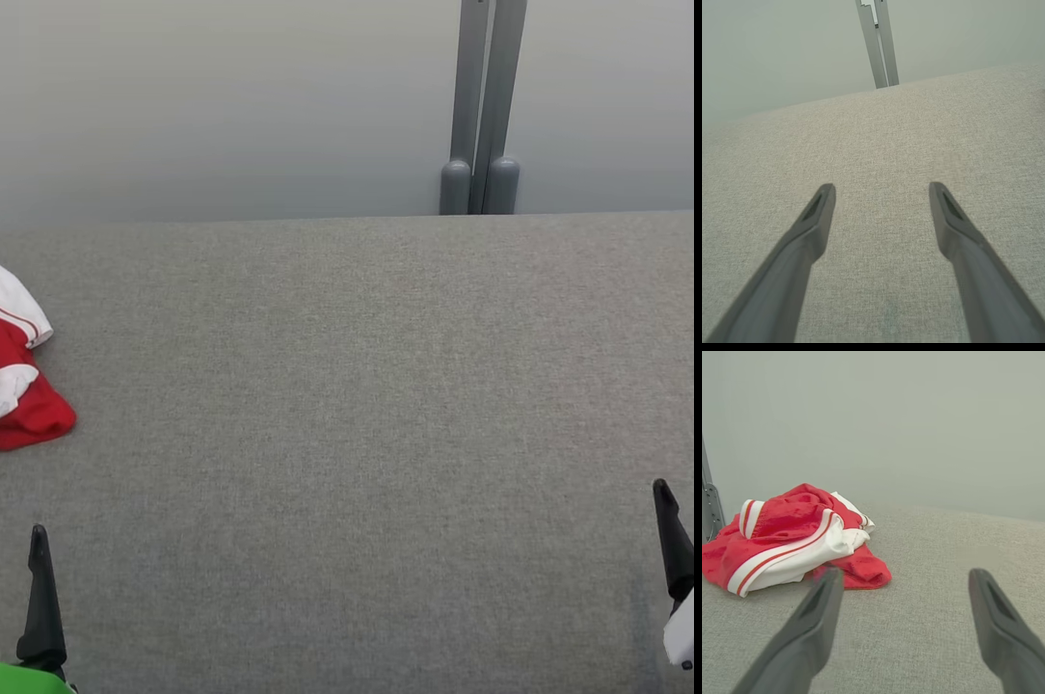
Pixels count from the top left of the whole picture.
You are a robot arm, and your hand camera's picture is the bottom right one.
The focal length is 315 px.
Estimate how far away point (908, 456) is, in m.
0.780
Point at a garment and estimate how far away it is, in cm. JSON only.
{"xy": [787, 539], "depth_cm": 30.3}
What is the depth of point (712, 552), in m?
0.339
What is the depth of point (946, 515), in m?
0.504
